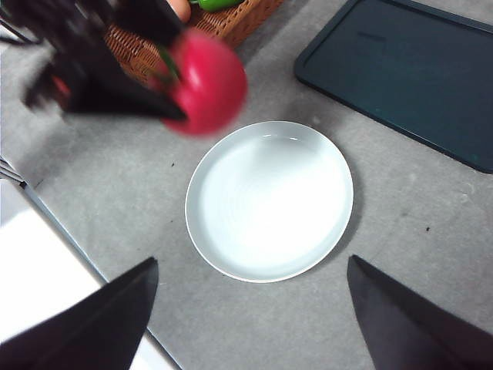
Find the true width of the round white plate at pixel (269, 200). A rough figure will do.

Approximately 0.18 m

how far between the dark tray at pixel (410, 63) and the tomato at pixel (209, 92)
A rough figure will do.

Approximately 0.29 m

Is the round white plate at pixel (269, 200) or the tomato at pixel (209, 92) the nearer one?

The tomato

